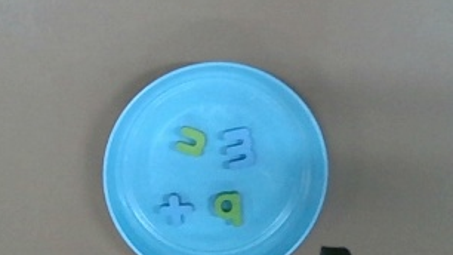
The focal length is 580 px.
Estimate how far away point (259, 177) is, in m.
0.532
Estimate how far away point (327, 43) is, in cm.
53.4
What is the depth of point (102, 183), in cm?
49.8
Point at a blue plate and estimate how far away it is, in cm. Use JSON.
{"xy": [215, 175], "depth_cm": 52.9}
